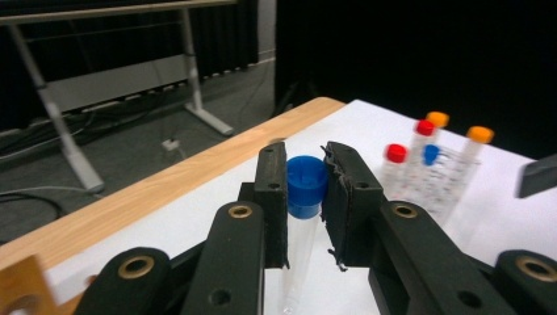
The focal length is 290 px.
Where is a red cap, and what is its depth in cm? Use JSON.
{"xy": [396, 154], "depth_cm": 27.7}
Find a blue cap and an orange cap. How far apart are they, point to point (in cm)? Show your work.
Blue cap: at (306, 168), depth ≈ 10.5 cm
Orange cap: at (480, 134), depth ≈ 32.6 cm
Gap across the image ≈ 22.4 cm
Depth gap = 32.6 - 10.5 = 22.1 cm
Total distance = √(gap across the image² + depth gap²) = √(22.4² + 22.1²) = 31.5 cm
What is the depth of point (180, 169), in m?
0.477
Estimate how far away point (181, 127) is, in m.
1.778
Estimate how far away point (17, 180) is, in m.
1.347
